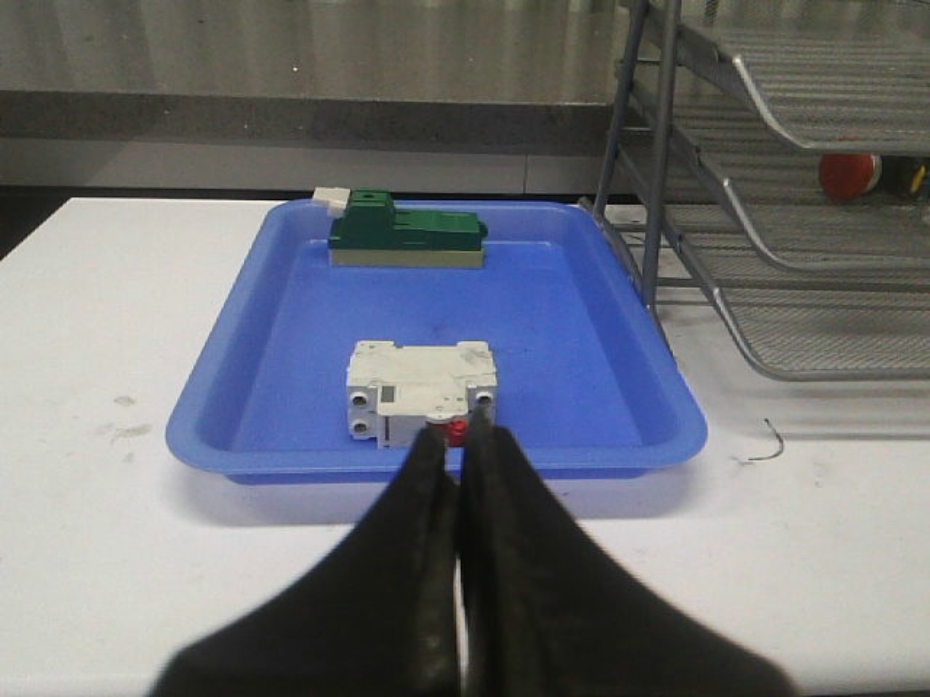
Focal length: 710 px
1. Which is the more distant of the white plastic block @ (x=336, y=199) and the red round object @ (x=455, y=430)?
white plastic block
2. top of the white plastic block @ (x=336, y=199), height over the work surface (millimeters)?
51
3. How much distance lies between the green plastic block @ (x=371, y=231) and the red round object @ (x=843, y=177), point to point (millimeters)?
319
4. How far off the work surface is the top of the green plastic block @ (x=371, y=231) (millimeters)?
51
